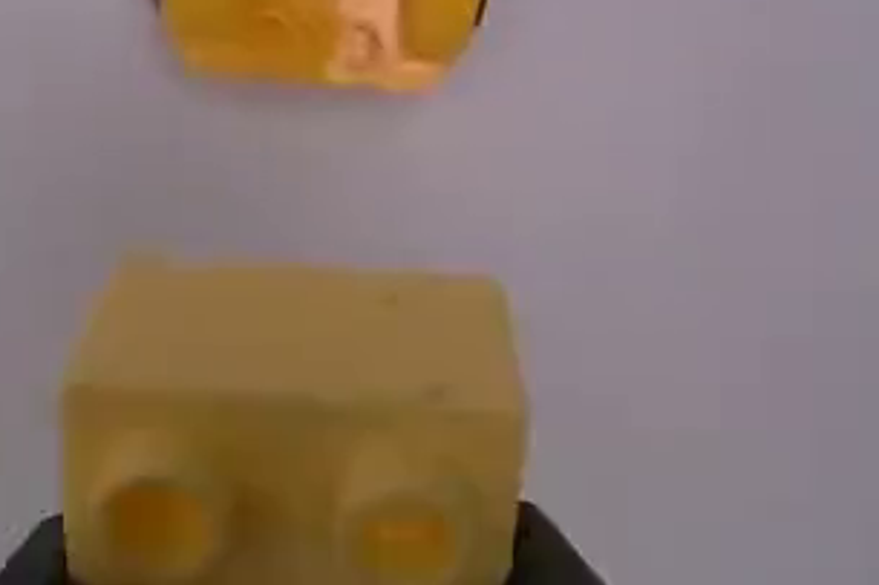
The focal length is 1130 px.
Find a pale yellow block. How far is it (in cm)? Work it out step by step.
Position in the image: (295, 439)
Endpoints: (64, 502), (512, 538)
Size in the image = √((512 - 64)² + (538 - 502)²) = 449 px
Actual size ≈ 3.2 cm
Depth = focal length × actual size / size in the image = 1130 × 3.2 / 449 = 8.1 cm
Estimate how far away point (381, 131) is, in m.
0.228
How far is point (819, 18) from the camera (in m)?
0.226
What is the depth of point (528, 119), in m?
0.228
